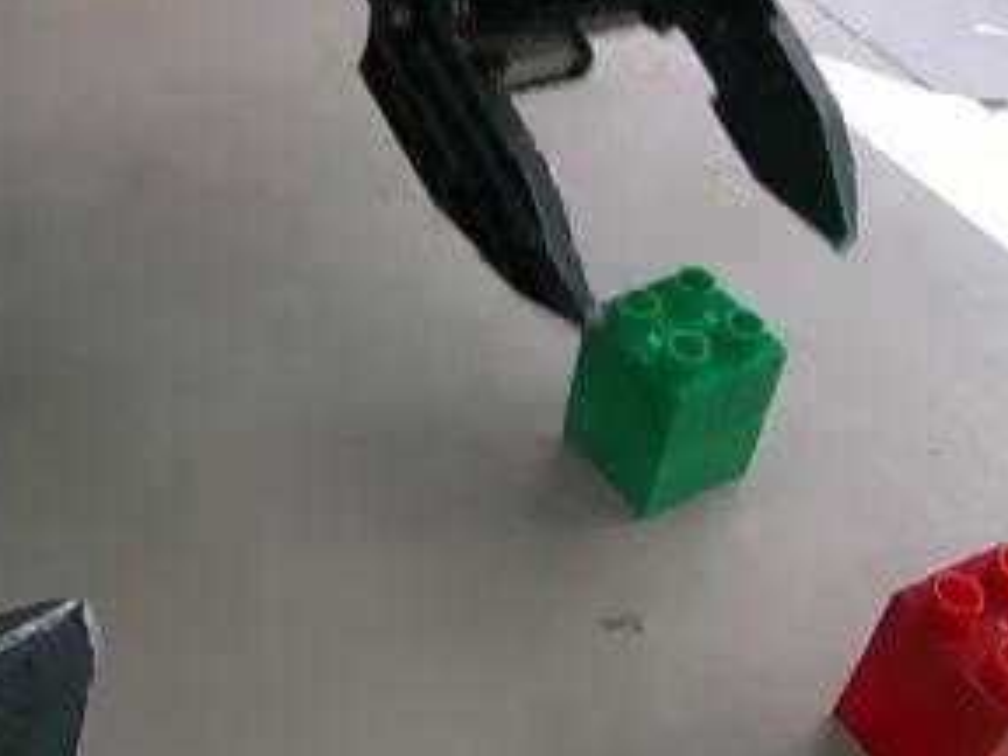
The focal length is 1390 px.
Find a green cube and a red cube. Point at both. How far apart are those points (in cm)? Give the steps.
Green cube: pixel (677, 372), depth ≈ 27.8 cm
Red cube: pixel (950, 694), depth ≈ 23.9 cm
Gap across the image ≈ 7.2 cm
Depth gap = 27.8 - 23.9 = 3.9 cm
Total distance = sqrt(gap across the image^2 + depth gap^2) = sqrt(7.2^2 + 3.9^2) = 8.2 cm
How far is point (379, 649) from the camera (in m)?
0.268
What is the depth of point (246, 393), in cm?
31.4
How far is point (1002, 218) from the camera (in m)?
0.406
